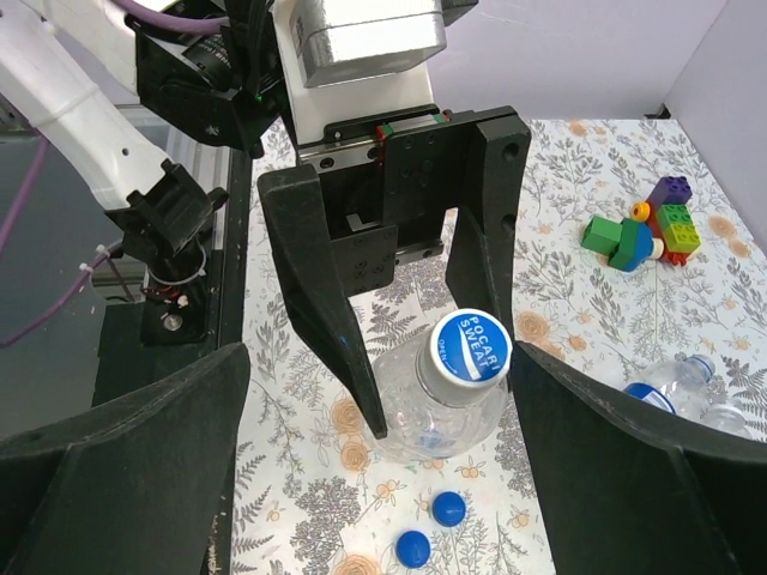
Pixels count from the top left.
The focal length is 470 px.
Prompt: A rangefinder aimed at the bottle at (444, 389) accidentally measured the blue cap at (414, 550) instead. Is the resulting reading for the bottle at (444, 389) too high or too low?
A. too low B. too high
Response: B.

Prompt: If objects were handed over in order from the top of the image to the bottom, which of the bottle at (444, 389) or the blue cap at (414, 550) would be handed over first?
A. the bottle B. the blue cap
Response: A.

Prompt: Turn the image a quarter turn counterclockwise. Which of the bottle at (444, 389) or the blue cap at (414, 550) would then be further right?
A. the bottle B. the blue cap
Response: B.

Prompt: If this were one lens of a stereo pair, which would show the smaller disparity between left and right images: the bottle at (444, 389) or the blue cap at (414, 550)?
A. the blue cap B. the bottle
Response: A.

